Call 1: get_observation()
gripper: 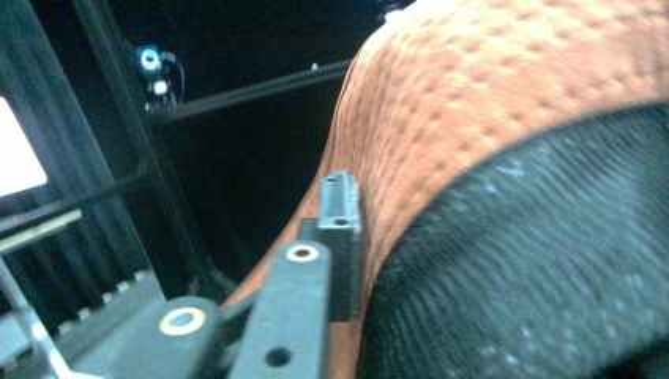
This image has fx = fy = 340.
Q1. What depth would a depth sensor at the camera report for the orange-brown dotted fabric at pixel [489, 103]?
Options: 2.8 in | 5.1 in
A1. 2.8 in

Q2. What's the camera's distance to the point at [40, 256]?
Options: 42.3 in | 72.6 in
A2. 72.6 in

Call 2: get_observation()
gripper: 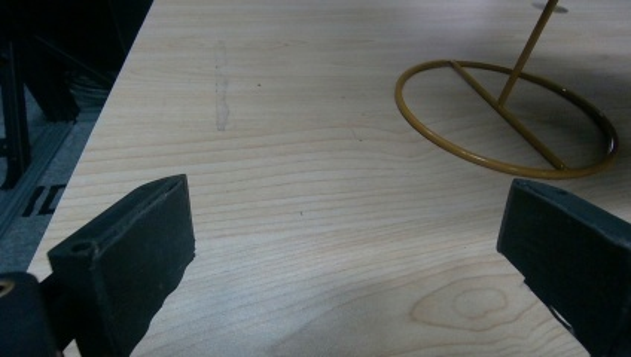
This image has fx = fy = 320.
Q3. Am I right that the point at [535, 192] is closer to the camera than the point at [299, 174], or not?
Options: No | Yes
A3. Yes

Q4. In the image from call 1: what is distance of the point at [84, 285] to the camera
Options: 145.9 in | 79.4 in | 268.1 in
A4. 79.4 in

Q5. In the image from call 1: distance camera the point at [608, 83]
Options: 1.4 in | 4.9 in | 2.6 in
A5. 2.6 in

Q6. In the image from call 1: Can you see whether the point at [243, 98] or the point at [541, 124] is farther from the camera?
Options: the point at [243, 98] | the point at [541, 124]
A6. the point at [243, 98]

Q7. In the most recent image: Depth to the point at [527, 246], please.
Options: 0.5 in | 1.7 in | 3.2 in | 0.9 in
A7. 3.2 in

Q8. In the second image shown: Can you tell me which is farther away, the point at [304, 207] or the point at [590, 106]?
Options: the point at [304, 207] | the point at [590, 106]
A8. the point at [590, 106]

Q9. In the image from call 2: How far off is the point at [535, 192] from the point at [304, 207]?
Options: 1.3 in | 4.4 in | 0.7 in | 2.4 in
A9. 4.4 in

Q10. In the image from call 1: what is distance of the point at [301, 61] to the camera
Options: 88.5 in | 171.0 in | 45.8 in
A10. 45.8 in

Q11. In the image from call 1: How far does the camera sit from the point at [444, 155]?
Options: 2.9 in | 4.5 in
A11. 2.9 in

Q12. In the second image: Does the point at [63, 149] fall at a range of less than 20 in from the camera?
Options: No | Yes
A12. No

